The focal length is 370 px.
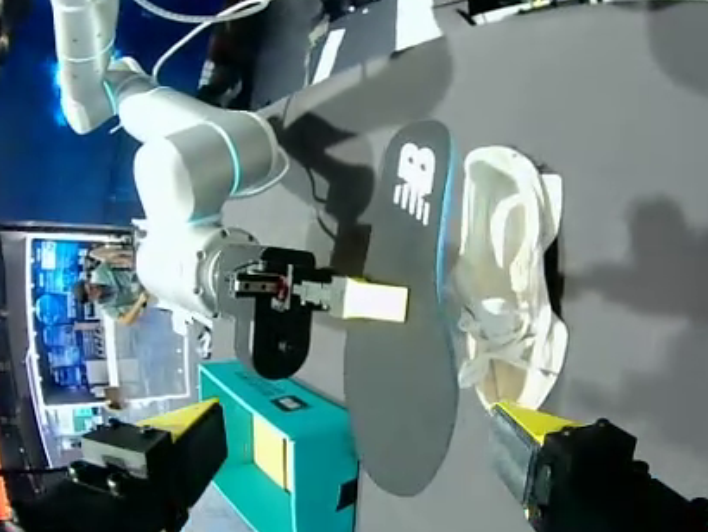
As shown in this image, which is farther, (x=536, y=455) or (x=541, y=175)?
(x=541, y=175)

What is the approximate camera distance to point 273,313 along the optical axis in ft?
0.928

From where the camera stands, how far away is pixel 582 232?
0.339 meters

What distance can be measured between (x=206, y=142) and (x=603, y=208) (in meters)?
0.436

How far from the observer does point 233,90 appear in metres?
2.683

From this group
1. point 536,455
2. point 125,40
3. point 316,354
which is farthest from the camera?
point 125,40

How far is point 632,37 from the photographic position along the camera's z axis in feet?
0.889

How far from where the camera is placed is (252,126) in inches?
16.17

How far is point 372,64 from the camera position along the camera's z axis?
0.574 m

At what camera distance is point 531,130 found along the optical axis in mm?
382

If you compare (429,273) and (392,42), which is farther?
(392,42)

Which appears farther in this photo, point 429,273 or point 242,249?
point 242,249

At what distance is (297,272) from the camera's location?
27.2cm

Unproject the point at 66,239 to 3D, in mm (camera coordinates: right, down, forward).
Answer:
(-4554, -459, 4455)

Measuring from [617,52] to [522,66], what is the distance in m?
0.131

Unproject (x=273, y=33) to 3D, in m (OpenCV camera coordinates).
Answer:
(-0.633, -1.776, 2.348)

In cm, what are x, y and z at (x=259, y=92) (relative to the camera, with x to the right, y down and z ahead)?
(-69.6, -126.4, 239.9)

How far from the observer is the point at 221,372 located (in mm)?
696

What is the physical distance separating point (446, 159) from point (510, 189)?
0.568 ft

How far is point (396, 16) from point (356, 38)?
0.273 metres

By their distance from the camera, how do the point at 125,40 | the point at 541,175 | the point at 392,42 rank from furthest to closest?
the point at 125,40 > the point at 392,42 > the point at 541,175

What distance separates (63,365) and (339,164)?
6317 millimetres

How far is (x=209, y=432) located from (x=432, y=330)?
156mm
